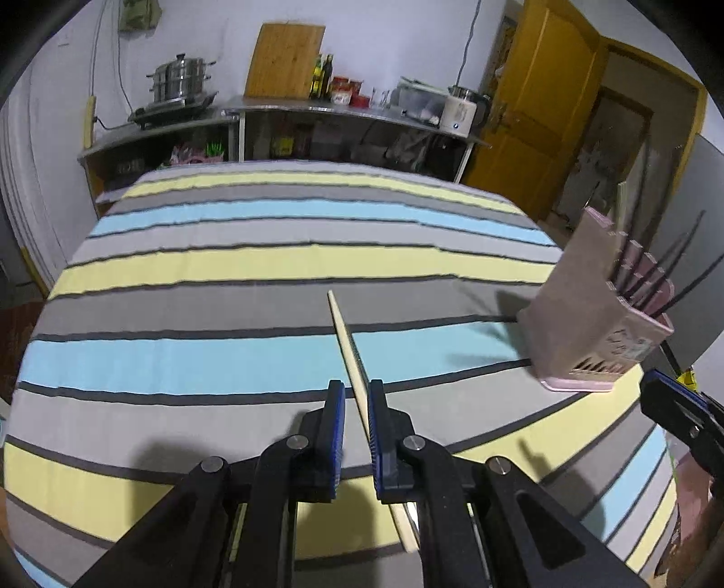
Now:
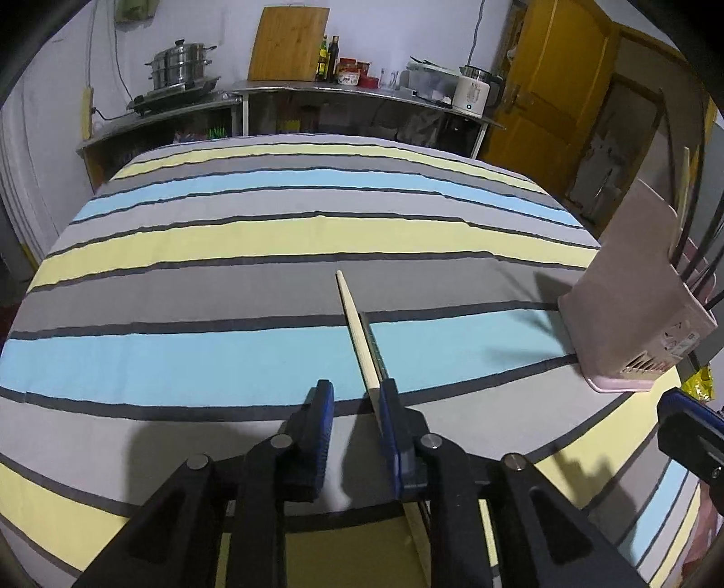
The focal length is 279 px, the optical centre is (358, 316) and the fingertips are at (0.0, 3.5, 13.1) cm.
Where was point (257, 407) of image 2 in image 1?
[269, 393]
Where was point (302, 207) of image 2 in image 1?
[299, 236]
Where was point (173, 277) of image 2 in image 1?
[194, 294]
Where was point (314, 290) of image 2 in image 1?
[309, 307]
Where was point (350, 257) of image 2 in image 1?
[338, 281]
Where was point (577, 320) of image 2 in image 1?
[534, 330]
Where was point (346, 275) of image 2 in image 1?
[336, 295]
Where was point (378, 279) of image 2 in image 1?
[361, 298]
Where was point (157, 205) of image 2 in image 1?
[172, 227]
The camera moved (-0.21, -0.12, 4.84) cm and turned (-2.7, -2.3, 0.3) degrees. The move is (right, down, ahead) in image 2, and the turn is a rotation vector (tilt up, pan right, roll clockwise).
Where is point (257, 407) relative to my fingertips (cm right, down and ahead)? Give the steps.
In image 1: (269, 393)
Lens distortion: too large to triangulate
Depth ≈ 11.8 cm
Right of the camera ≈ -4.7 cm
Down from the camera ≈ 4.2 cm
Offset = (right, down, depth) - fingertips = (-4.7, 4.2, 11.8) - (0.0, 3.5, 13.1) = (-4.7, 0.7, -1.3) cm
Would closing now pinch that exact spot? maybe
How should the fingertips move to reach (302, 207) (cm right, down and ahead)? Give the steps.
In image 1: (299, 236)
Lens distortion: too large to triangulate
Depth ≈ 21.9 cm
Right of the camera ≈ -4.7 cm
Down from the camera ≈ -9.2 cm
Offset = (right, down, depth) - fingertips = (-4.7, -9.2, 21.9) - (0.0, 3.5, 13.1) = (-4.7, -12.7, 8.8) cm
Would closing now pinch that exact spot? no
